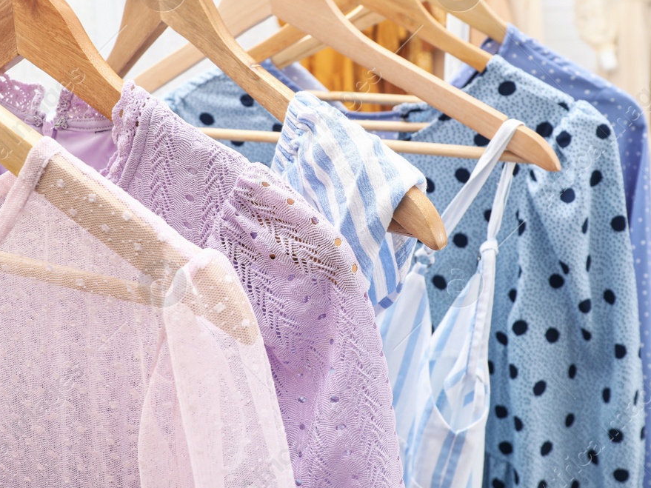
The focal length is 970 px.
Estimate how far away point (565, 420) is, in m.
0.992
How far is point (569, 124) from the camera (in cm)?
96.0
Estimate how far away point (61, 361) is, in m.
0.630
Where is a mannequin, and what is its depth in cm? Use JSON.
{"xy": [643, 12], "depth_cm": 300.7}
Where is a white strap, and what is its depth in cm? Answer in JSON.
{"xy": [474, 190], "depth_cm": 88.0}
